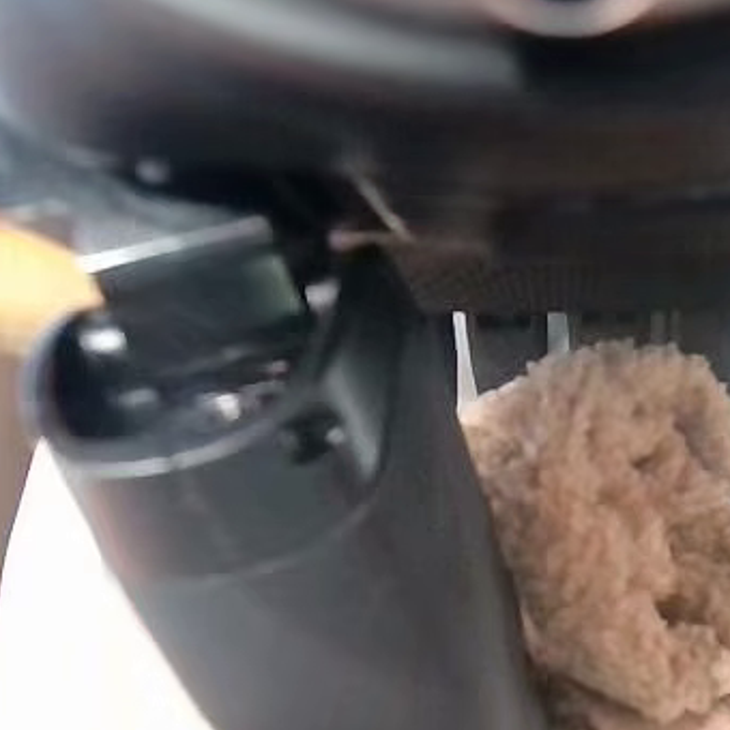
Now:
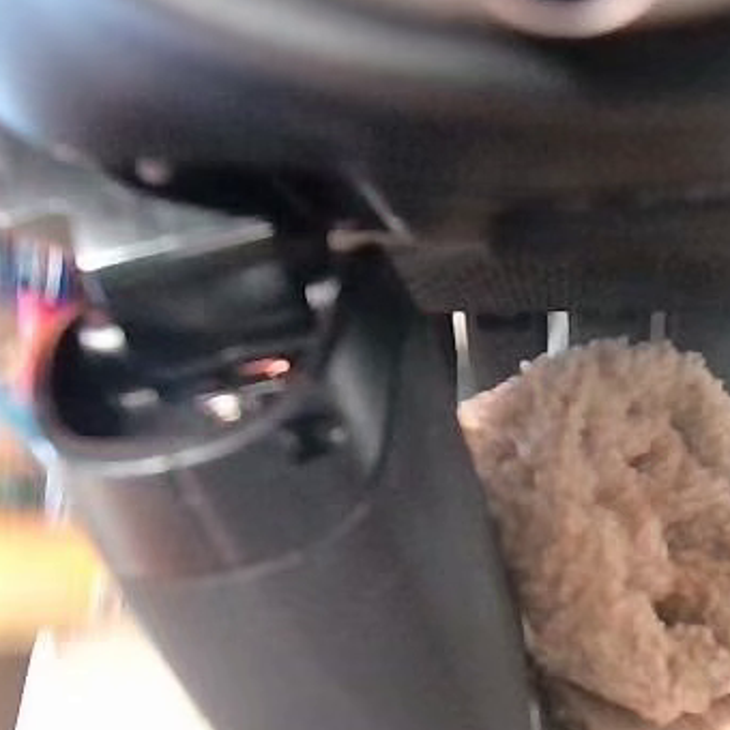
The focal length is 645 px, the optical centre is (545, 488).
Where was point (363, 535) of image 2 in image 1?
on the gripper
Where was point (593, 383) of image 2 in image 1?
moved
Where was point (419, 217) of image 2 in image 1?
on the gripper
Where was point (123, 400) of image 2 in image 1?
on the gripper
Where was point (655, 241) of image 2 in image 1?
on the gripper
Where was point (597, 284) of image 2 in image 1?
on the gripper
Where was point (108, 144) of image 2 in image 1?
on the gripper
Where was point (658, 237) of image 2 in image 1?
on the gripper
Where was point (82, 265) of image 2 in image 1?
on the gripper
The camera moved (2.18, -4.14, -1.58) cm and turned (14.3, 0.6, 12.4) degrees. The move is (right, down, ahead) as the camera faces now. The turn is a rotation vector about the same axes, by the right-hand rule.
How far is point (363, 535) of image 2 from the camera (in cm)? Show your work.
Match in image 1: it moves with the camera, so can't triangulate
Estimated depth ≈ 6.1 cm
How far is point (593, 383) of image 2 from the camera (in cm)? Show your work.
Match in image 1: it moved, so can't triangulate
Estimated depth ≈ 8.5 cm
